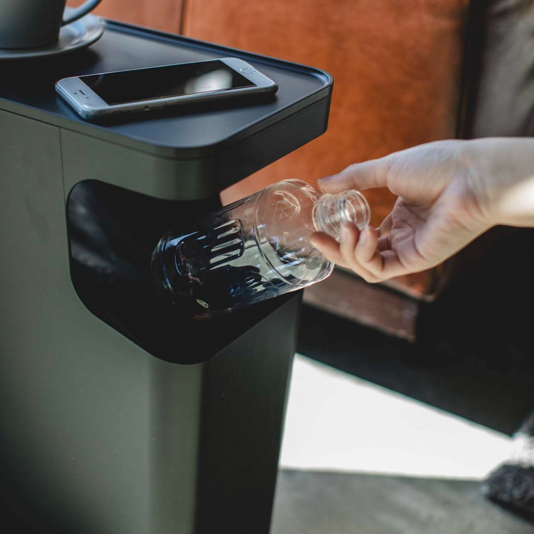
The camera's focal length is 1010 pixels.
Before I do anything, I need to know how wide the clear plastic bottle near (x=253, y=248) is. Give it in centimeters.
about 6.7 cm
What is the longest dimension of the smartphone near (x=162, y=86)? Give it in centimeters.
about 12.6 cm
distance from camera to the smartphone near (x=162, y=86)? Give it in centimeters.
about 61.2 cm
